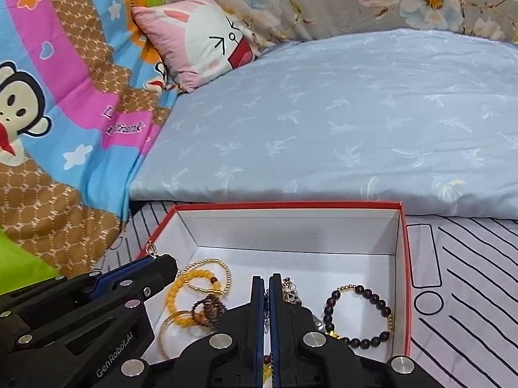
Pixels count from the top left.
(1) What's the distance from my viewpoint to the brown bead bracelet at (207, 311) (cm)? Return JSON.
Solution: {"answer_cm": 24.7}
